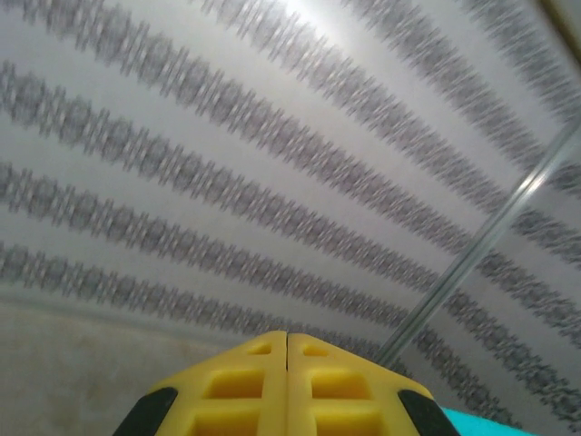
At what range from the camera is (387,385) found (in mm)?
68

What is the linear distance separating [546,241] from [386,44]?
59.9 cm

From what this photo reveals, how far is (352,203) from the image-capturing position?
0.76 m

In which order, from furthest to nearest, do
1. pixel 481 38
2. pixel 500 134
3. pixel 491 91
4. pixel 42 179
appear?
pixel 500 134, pixel 491 91, pixel 481 38, pixel 42 179

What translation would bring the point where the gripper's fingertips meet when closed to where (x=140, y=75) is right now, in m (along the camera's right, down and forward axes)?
(-0.211, -0.246, 0.423)

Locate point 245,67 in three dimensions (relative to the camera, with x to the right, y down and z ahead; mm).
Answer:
(-61, -242, 561)

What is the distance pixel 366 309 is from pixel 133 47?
0.78 m

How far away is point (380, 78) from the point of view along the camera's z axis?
0.65 m

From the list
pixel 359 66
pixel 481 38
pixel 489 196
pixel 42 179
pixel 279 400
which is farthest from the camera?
pixel 489 196

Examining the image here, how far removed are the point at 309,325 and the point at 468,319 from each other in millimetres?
411

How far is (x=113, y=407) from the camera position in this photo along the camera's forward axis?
1.798 feet

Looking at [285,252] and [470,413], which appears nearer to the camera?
[285,252]

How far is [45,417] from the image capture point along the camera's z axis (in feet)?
1.59

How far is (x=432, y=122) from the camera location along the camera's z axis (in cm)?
73.2

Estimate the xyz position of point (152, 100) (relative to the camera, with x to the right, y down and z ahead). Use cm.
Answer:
(-19.9, -18.2, 53.7)

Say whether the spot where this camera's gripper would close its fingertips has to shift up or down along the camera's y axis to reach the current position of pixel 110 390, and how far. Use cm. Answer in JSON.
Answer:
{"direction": "down", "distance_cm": 23.8}

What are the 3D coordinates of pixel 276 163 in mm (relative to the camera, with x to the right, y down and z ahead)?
(-15, -105, 658)

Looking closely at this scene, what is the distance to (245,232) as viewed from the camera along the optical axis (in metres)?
0.71

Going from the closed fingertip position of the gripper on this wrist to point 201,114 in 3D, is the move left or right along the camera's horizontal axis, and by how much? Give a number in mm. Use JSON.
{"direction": "left", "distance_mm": 134}

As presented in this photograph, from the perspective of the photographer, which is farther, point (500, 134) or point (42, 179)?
point (500, 134)

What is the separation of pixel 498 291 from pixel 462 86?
0.50 m

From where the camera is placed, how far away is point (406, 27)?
0.62m

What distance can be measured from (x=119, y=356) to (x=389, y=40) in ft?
2.41

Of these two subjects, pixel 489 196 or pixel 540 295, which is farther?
pixel 489 196

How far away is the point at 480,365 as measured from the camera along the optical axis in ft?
2.79

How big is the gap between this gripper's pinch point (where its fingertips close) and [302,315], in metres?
0.81

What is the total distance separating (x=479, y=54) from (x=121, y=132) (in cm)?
67.9
